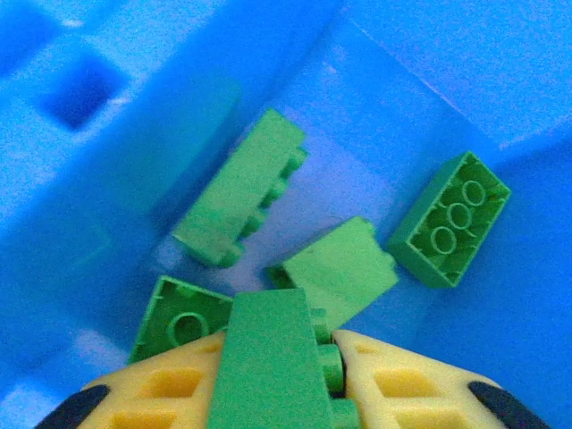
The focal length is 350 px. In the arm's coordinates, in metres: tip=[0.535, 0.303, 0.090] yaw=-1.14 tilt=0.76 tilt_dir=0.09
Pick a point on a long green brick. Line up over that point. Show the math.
Long green brick: pixel (273, 384)
Going straight down, the gripper lands at: (287, 348)
Offset right in the image: about -0.015 m
Offset up in the image: about -0.001 m
Image right, in the arm's axes = (cos(yaw), sin(yaw)) = (cos(-1.14), sin(-1.14)) = (0.418, -0.909)
Image up, in the arm's axes = (-sin(yaw), cos(yaw)) = (0.909, 0.418)
Move = offset right * image right + offset up * image up = -0.015 * (0.418, -0.909) + (-0.001) * (0.909, 0.418) = (-0.007, 0.013) m
Goal = tip + move = (0.535, 0.303) + (-0.007, 0.013) = (0.528, 0.316) m
Length of the move = sqrt((-0.007)^2 + 0.013^2) = 0.015 m
Lined up before the move (within 0.02 m)? 0.015 < 0.02, so yes
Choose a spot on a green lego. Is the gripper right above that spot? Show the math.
Green lego: pixel (441, 232)
Going straight down, the gripper lands at: (287, 348)
Offset right in the image: about 0.088 m
Offset up in the image: about 0.044 m
Image right, in the arm's axes = (cos(yaw), sin(yaw)) = (cos(-1.14), sin(-1.14)) = (0.418, -0.909)
Image up, in the arm's axes = (-sin(yaw), cos(yaw)) = (0.909, 0.418)
Move = offset right * image right + offset up * image up = 0.088 * (0.418, -0.909) + 0.044 * (0.909, 0.418) = (0.077, -0.062) m
Goal = tip + move = (0.535, 0.303) + (0.077, -0.062) = (0.612, 0.241) m
Length of the move = sqrt(0.077^2 + (-0.062)^2) = 0.099 m
Lined up (within 0.02 m)? 0.099 >= 0.02, so no
